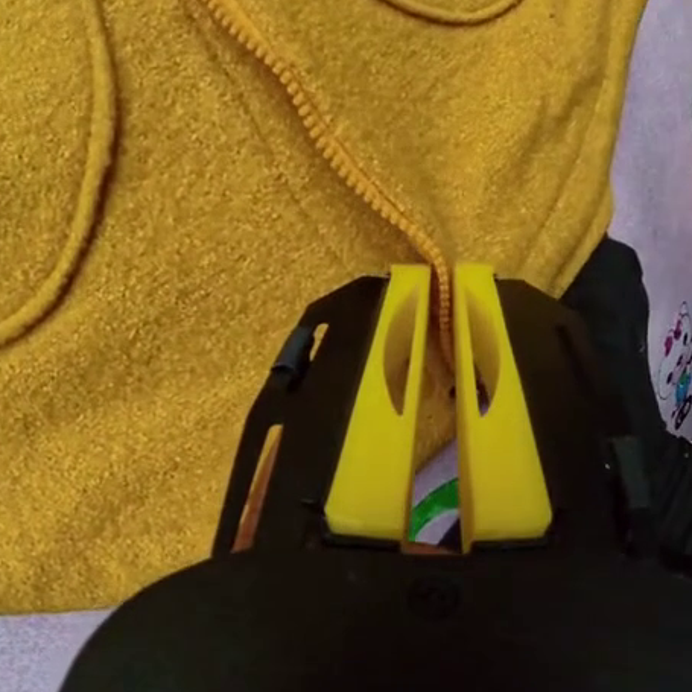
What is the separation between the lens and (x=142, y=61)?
0.13 m

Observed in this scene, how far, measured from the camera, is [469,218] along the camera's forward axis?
20.6cm

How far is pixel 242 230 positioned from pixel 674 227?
439 millimetres

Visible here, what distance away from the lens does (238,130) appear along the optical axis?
15.2cm

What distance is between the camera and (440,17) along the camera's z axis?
0.568ft

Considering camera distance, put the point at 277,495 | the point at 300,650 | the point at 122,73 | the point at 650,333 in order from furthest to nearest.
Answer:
1. the point at 650,333
2. the point at 122,73
3. the point at 277,495
4. the point at 300,650

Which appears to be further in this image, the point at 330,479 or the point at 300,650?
the point at 330,479

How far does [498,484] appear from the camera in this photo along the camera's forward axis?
0.07 meters

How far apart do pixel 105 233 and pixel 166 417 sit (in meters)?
0.08

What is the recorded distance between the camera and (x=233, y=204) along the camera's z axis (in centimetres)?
16.2

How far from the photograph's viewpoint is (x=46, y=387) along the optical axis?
150mm

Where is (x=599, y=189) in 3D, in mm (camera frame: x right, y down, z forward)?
(171, -103, 241)

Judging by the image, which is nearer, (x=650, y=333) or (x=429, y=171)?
(x=429, y=171)

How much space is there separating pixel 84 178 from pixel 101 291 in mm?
42

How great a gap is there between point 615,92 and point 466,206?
0.16 meters

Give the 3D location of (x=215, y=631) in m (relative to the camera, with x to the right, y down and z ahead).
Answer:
(-0.019, 0.039, 0.051)

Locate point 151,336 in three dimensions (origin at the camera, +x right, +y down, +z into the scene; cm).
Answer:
(-7.8, -0.2, 16.4)

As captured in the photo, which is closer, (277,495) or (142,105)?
(277,495)

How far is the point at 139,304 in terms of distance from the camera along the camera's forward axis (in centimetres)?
15.7

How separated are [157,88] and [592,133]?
25.8 cm

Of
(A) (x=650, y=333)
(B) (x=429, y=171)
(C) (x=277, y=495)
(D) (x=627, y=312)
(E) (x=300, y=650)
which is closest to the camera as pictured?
(E) (x=300, y=650)

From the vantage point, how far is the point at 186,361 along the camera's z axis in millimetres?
175

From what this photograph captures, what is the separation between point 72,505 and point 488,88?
0.29 metres
